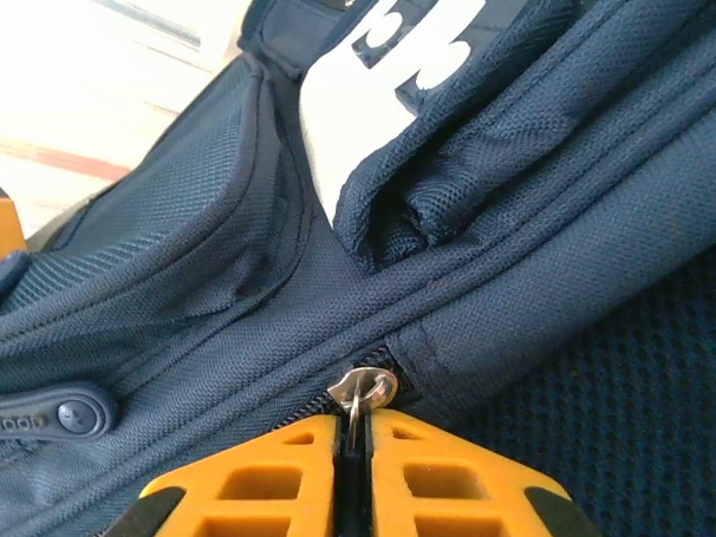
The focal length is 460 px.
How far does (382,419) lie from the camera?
0.086 metres

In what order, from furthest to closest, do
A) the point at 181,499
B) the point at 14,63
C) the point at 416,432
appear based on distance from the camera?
the point at 14,63 → the point at 416,432 → the point at 181,499

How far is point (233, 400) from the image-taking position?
0.308 ft

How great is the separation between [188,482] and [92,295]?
4.5 cm

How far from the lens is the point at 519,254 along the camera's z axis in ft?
0.274

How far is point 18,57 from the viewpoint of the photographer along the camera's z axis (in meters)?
0.574

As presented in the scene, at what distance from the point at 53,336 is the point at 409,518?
77mm

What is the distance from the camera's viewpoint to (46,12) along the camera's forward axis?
1.827ft

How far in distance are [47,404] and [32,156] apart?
708 millimetres

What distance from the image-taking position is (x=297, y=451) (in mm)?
74

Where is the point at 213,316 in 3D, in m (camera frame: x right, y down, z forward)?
(-0.031, 0.010, 0.099)

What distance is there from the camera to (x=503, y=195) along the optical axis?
8.4cm

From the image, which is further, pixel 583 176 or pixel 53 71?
pixel 53 71

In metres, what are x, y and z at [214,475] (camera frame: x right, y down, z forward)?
(-0.021, 0.030, 0.066)

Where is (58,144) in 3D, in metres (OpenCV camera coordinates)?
(-0.428, -0.177, 0.652)

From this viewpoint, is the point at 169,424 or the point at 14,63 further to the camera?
the point at 14,63

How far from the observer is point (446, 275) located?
8.6 cm

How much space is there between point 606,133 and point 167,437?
0.339 feet

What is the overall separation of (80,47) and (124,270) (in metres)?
0.657

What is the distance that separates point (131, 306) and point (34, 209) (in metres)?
0.758

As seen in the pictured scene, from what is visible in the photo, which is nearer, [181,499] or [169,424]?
[181,499]

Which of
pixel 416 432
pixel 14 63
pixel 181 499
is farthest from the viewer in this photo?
pixel 14 63

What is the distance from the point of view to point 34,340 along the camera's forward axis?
3.57 inches
